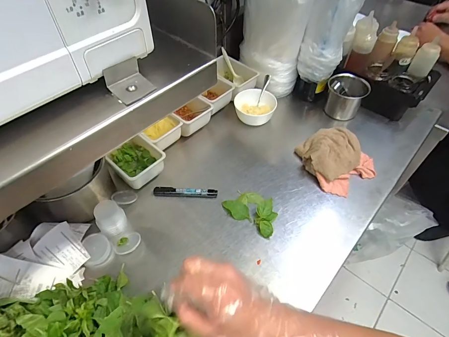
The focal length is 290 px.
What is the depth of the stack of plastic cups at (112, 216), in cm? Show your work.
Edge pixels: (110, 199), (110, 236)
Physical span across the view ≈ 7.0 cm
Apparent span = 236 − 199 = 37 px
Distance from the camera = focal length × physical span ÷ apparent span = 290 × 7.0 ÷ 37 = 54.9 cm
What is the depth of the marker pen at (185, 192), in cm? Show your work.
Edge pixels: (153, 191), (217, 193)
Physical span across the view ≈ 13.7 cm
Apparent span = √((217 − 153)² + (193 − 191)²) = 64 px
Distance from the camera = focal length × physical span ÷ apparent span = 290 × 13.7 ÷ 64 = 62.1 cm
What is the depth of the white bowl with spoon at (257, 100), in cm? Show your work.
Edge pixels: (270, 75), (244, 123)
Physical span across the view ≈ 14.3 cm
Apparent span = √((270 − 244)² + (123 − 75)²) = 55 px
Distance from the camera = focal length × physical span ÷ apparent span = 290 × 14.3 ÷ 55 = 75.4 cm
